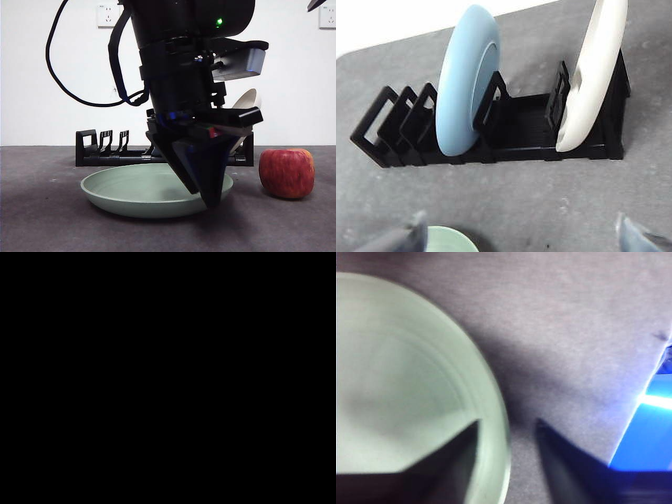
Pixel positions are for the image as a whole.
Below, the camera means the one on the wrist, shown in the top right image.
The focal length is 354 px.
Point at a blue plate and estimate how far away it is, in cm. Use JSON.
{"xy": [466, 77], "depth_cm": 39.2}
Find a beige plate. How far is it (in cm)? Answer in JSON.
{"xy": [597, 63], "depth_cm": 31.0}
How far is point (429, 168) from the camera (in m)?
0.556
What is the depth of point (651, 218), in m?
0.369
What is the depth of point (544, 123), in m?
0.514
